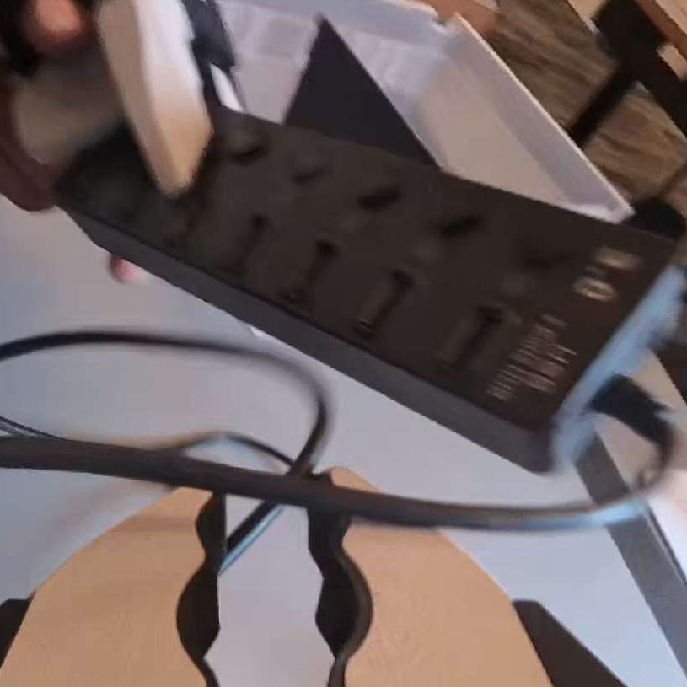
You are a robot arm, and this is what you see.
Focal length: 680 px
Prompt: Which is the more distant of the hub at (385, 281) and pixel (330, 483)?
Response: The hub at (385, 281)

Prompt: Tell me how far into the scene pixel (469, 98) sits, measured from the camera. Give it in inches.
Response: 24.0 in

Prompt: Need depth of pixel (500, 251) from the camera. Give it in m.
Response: 0.154 m

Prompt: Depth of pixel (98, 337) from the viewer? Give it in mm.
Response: 337 mm

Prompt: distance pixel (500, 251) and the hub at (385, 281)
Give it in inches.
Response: 0.9 in

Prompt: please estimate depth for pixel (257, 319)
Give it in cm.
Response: 18.1 cm

